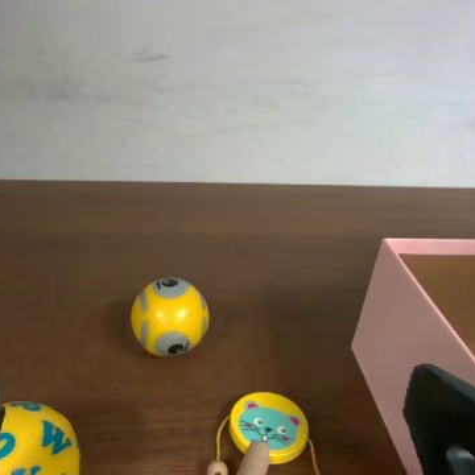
<question>Work out how far the gripper fingertips are from the yellow lettered ball at column 169, row 316. Reply in plain English.</question>
<answer>Around 21.2 centimetres, I'd say.</answer>
